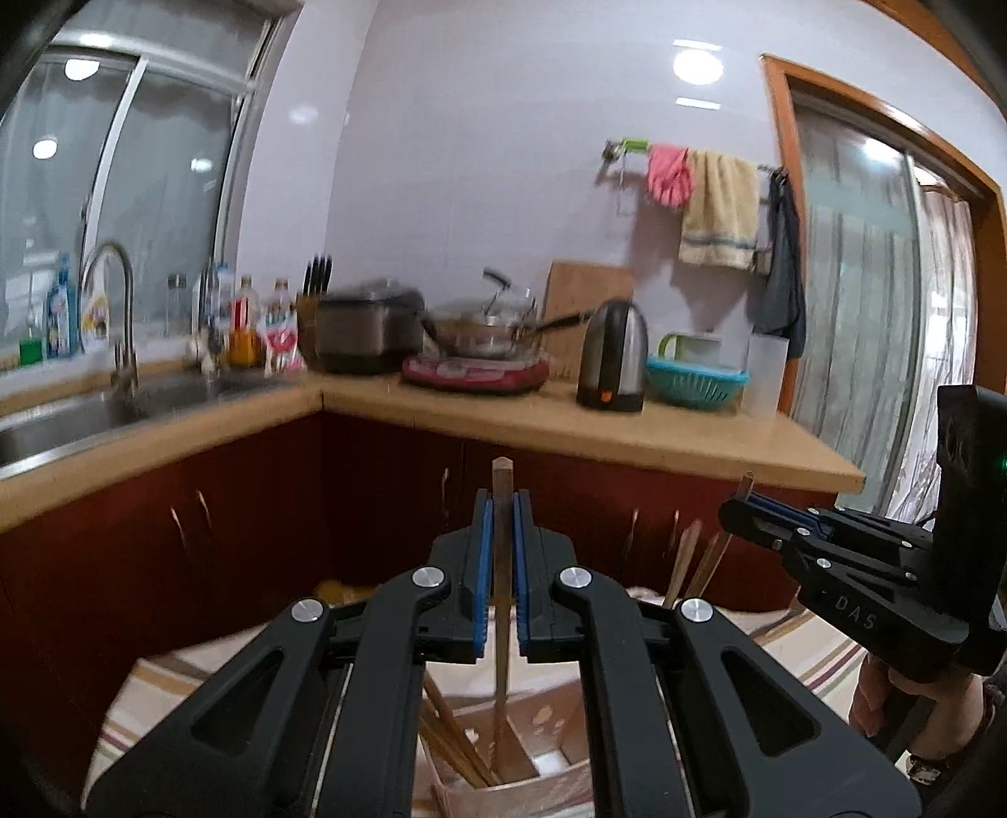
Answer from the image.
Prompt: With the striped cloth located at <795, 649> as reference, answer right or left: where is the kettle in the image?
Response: left

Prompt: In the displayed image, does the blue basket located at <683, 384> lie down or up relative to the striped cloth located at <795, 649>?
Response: up

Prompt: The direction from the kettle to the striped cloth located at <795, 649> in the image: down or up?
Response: down

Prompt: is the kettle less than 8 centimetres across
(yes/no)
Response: No

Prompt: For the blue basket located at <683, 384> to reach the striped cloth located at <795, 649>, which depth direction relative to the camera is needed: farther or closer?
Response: closer

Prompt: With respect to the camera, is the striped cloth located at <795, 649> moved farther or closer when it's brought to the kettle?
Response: farther

